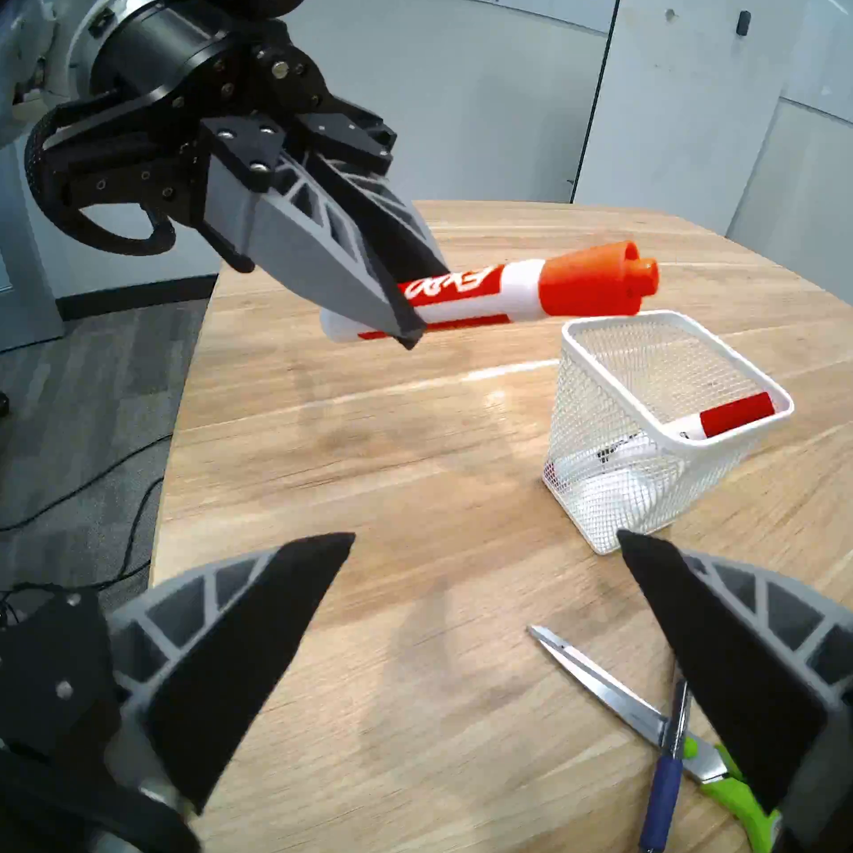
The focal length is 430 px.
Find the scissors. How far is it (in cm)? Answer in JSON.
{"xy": [710, 765], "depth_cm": 16.6}
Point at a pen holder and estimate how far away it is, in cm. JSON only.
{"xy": [634, 375], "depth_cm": 26.8}
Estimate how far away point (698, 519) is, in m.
0.283
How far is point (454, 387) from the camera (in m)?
0.352
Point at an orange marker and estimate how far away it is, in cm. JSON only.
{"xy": [603, 280], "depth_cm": 10.1}
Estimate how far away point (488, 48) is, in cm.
158.7
